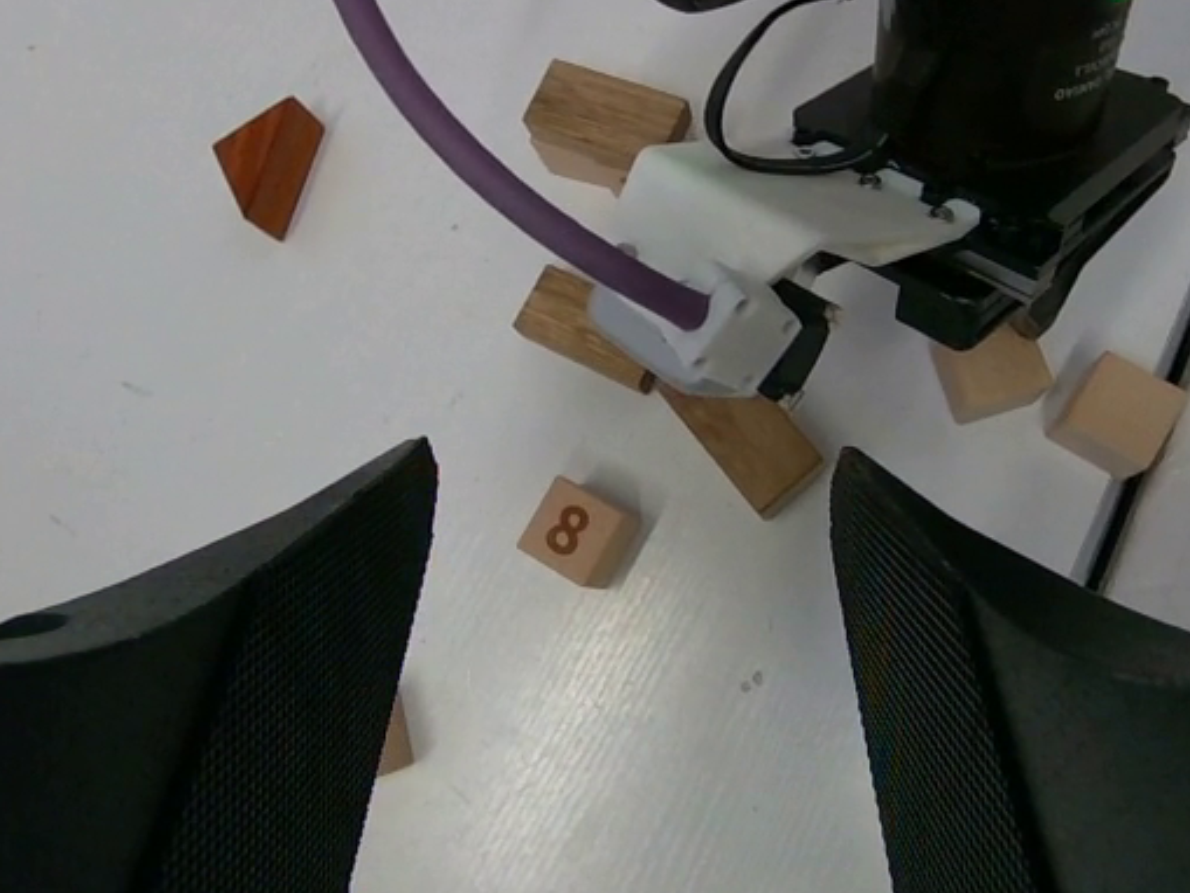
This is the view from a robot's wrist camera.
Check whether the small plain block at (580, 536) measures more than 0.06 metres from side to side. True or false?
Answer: false
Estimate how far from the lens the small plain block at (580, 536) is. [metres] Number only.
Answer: 0.324
